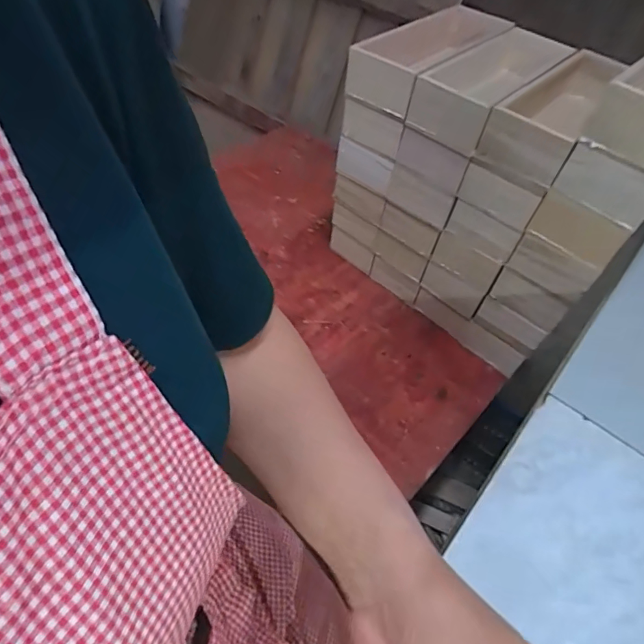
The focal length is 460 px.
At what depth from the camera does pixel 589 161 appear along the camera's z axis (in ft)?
1.603

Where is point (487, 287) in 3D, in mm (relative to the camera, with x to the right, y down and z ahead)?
(247, -51, 685)

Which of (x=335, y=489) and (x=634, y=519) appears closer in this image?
(x=335, y=489)

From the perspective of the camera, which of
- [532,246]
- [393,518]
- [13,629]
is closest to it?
[13,629]

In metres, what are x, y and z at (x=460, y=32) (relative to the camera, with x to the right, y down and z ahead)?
(0.205, -0.427, 0.677)

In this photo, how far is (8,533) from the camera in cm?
12.6

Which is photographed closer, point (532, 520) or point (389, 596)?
point (389, 596)

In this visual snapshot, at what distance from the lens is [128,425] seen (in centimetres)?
15.5

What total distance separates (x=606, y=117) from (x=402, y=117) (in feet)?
0.804

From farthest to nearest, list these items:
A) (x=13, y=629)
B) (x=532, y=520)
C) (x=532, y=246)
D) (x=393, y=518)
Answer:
1. (x=532, y=246)
2. (x=532, y=520)
3. (x=393, y=518)
4. (x=13, y=629)

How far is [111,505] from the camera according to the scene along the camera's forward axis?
5.90 inches

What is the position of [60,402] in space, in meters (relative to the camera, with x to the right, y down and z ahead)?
(-0.079, 0.024, 0.139)

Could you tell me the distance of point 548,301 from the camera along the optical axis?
0.630 m

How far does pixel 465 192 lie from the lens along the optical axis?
0.614 metres

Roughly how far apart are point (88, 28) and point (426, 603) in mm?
254

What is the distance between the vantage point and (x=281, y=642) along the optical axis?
34.1cm

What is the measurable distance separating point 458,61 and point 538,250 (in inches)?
11.03

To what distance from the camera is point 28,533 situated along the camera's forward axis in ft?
0.430

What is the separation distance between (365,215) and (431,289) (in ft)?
0.547

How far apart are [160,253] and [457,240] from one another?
0.561 meters

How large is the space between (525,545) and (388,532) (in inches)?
7.57

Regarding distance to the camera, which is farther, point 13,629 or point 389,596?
point 389,596

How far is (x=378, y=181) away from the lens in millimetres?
706
